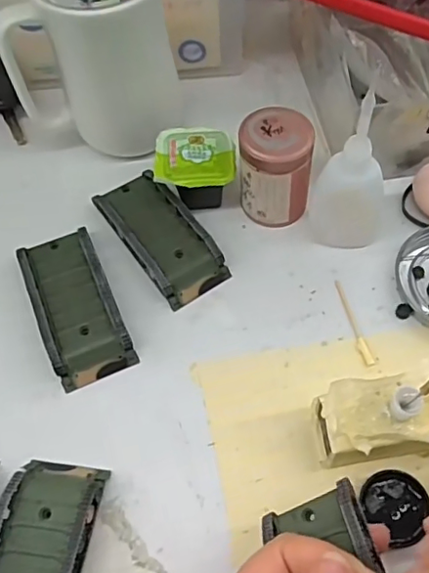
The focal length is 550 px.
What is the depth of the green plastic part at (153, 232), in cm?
35.3
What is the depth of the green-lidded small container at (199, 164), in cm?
36.4
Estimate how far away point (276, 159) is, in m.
0.330
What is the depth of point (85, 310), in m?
0.319
